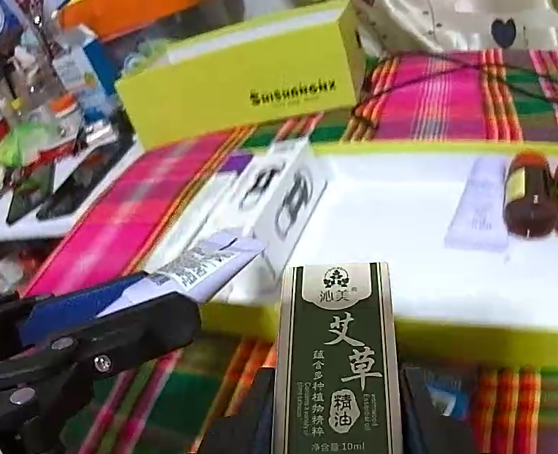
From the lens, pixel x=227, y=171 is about 13 inches away.
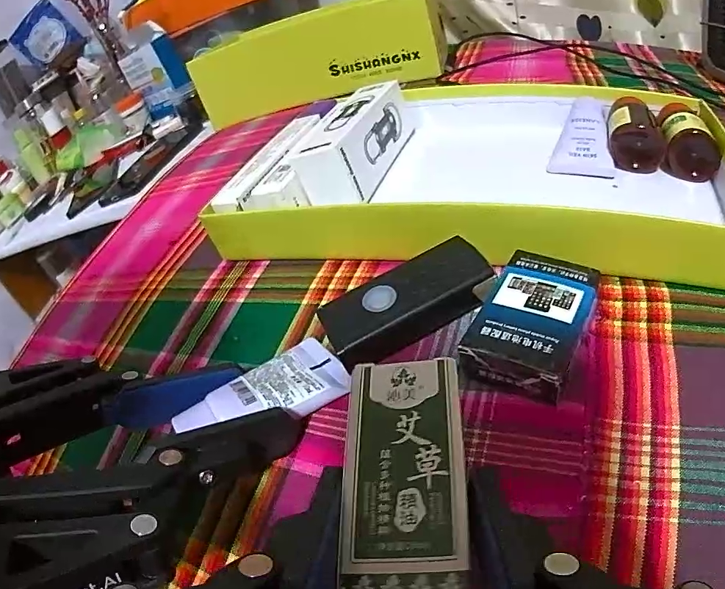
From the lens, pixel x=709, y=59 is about 12 inches away.
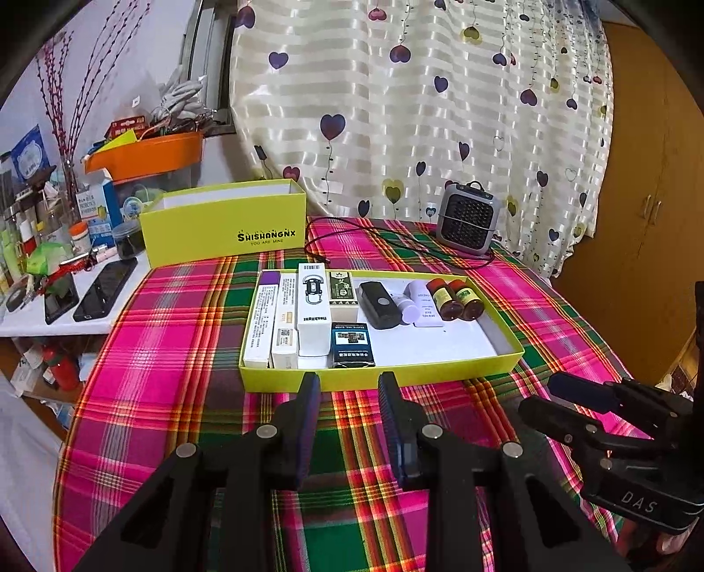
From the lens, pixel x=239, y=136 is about 18 inches away.
